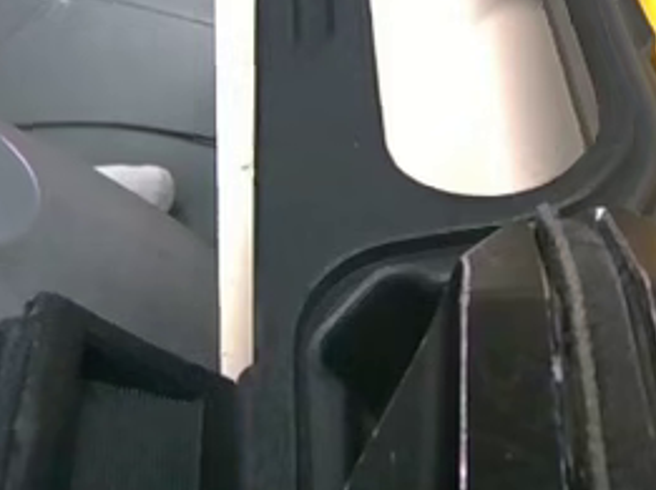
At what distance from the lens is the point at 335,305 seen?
0.106m

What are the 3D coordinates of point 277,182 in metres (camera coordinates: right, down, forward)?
(-0.006, -0.007, 0.118)

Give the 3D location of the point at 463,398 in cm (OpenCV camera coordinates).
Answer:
(0.9, 1.0, 6.4)

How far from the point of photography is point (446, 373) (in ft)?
0.225

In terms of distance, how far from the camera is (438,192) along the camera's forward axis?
0.113 meters

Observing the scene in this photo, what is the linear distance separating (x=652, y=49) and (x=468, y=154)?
1.20 inches

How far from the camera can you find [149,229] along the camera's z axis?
39.7 centimetres

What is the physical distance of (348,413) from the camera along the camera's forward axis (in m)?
0.104

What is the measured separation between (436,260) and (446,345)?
3.8cm

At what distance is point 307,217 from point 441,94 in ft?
0.152

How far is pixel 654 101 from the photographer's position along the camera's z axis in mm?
123

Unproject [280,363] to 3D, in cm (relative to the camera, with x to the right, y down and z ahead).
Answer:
(-0.5, 1.2, 10.5)

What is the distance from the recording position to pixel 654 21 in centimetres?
13.8

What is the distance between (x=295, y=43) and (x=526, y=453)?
0.281ft

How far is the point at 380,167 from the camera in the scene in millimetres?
117

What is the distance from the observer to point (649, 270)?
0.076 meters
